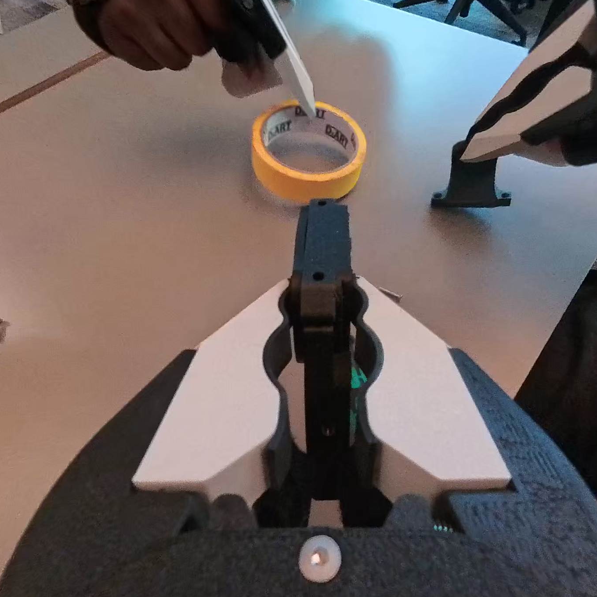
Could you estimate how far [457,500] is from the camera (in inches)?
2.27

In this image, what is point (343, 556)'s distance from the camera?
49mm

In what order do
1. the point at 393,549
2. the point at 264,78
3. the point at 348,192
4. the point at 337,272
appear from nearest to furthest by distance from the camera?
the point at 393,549, the point at 337,272, the point at 264,78, the point at 348,192

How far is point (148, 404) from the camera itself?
0.265 ft

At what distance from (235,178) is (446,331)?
233 mm

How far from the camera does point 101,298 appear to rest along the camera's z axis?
0.938ft

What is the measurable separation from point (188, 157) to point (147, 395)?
32.8cm

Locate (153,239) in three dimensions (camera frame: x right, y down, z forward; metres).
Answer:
(-0.120, -0.049, 0.311)

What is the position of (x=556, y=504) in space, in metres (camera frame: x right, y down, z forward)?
(0.044, 0.035, 0.055)

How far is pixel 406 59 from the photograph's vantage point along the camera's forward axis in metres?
0.413

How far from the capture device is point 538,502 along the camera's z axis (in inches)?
2.20

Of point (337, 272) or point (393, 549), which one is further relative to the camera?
point (337, 272)

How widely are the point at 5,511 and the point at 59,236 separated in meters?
0.210

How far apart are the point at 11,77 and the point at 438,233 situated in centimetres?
54.4

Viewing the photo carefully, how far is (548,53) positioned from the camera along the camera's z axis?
8.09 inches

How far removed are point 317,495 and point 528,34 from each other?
2299mm

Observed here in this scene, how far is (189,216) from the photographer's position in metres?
0.320

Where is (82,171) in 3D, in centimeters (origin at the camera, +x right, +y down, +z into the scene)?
(-20.6, -12.2, 36.7)

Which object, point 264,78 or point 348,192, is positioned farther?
point 348,192

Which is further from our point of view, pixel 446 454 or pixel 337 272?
pixel 337 272

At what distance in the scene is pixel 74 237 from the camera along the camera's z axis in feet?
1.060

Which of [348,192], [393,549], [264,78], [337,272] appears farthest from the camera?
[348,192]

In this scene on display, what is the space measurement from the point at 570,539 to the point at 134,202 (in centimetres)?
36.5
